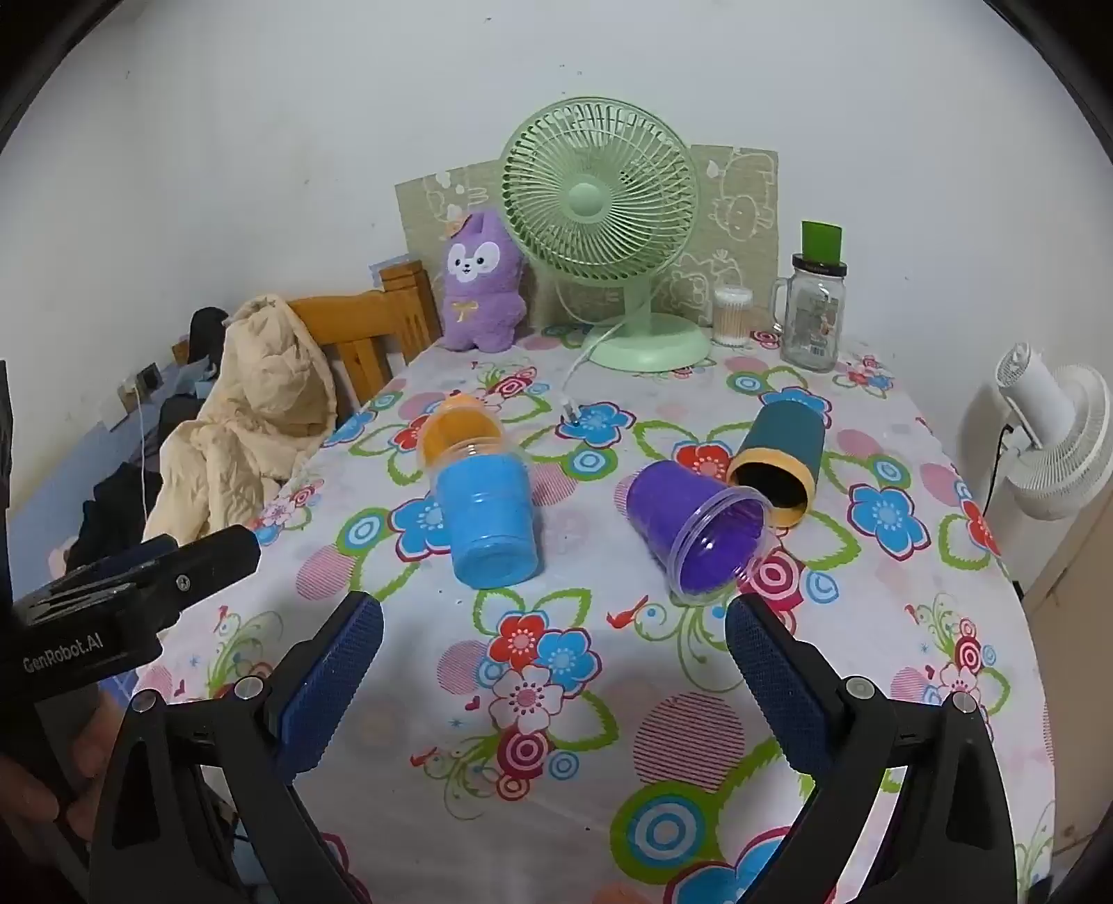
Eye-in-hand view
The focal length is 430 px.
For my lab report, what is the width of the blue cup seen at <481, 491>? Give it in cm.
5.7 cm
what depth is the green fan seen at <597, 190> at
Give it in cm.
33.9 cm
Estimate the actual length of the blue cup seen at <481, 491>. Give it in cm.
9.5 cm
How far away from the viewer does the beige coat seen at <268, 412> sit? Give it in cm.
64.4 cm
